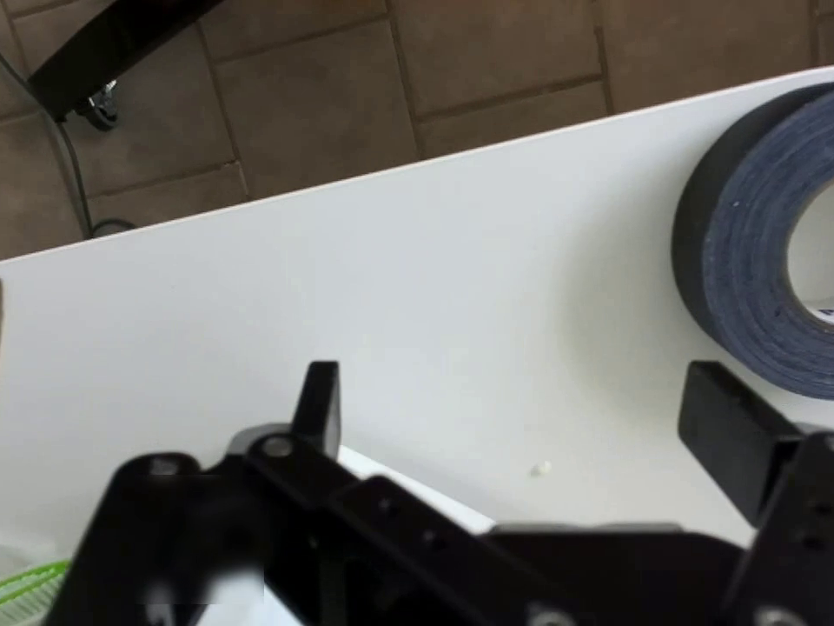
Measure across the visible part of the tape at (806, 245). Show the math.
Physical span ≈ 15.0 cm
Edge pixels: (806, 88), (806, 395)
Span in the image = 395 - 88 = 307 px
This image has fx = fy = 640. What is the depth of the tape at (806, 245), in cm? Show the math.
Distance = focal length * physical span / span in the image = 640 * 15.0 / 307 = 31.3 cm
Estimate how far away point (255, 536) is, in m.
0.115
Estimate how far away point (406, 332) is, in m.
0.386
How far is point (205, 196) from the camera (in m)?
1.136
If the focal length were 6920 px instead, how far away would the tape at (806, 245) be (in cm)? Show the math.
Distance = focal length * physical span / span in the image = 6920 * 15.0 / 307 = 338.1 cm
